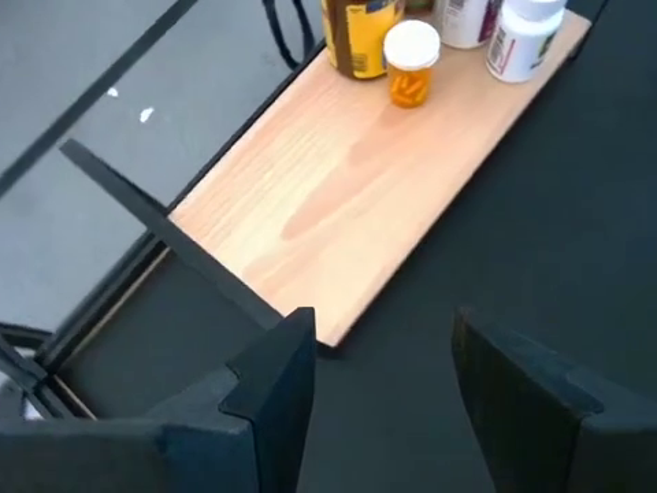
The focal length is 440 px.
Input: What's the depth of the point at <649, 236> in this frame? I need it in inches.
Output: Approximately 15.6 inches.
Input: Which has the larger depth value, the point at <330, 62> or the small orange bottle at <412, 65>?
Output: I'd go with the point at <330, 62>.
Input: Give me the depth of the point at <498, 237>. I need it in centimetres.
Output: The camera is 41.4 centimetres from the point at <498, 237>.
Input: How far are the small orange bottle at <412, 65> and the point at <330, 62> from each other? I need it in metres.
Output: About 0.109 metres apart.
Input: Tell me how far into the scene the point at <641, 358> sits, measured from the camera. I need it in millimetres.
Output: The camera is 366 millimetres from the point at <641, 358>.
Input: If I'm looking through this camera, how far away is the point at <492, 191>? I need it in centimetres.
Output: Roughly 42.9 centimetres.
